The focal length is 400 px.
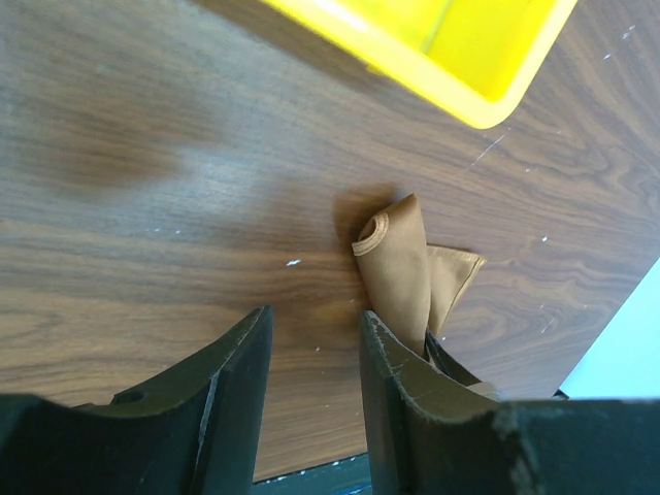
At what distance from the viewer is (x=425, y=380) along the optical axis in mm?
83

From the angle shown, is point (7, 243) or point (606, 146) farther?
point (606, 146)

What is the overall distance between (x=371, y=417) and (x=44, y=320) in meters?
0.172

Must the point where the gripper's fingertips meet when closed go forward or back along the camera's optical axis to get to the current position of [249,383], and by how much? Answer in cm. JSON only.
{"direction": "back", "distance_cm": 4.4}

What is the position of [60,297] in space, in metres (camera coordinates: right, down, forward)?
(-0.130, 0.022, 0.187)

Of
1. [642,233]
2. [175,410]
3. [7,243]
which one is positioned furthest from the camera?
[642,233]

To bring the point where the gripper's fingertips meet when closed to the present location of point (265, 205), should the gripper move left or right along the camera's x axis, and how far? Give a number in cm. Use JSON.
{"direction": "left", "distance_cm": 3.0}

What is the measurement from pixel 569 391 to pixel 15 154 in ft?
2.880

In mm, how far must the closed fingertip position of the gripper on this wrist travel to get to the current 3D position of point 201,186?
92

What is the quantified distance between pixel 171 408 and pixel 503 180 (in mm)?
308

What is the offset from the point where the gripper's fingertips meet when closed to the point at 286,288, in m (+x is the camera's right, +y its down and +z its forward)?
(-0.024, -0.001, 0.108)

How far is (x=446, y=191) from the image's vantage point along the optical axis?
28.5 cm

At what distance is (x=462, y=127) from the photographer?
0.261 m

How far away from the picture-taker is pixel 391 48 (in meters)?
0.139

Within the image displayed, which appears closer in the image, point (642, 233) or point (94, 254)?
point (94, 254)

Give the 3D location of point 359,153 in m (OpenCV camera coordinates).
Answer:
(0.013, -0.056, 0.231)

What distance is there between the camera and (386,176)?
0.251 m

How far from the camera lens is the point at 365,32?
0.433 feet

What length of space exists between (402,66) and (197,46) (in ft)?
0.279

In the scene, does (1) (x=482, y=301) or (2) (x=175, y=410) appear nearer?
(2) (x=175, y=410)

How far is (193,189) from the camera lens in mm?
193

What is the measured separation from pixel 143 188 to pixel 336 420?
0.923 feet

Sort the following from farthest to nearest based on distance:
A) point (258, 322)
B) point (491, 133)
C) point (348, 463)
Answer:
point (348, 463) → point (491, 133) → point (258, 322)

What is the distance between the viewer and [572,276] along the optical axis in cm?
48.1

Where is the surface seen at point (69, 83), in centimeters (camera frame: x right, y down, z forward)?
(-10.0, -6.3, 14.8)

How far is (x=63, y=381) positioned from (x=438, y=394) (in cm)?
21.7

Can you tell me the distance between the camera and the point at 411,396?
0.072 meters
